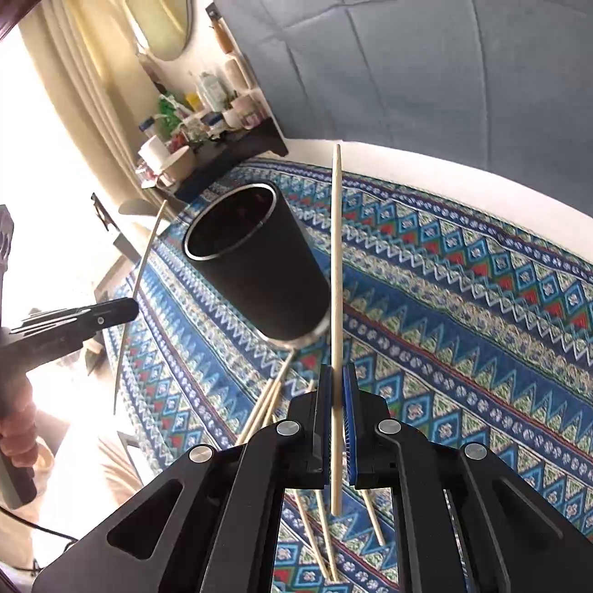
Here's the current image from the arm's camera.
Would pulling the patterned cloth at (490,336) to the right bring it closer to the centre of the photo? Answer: no
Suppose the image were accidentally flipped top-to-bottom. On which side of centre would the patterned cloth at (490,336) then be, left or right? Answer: right
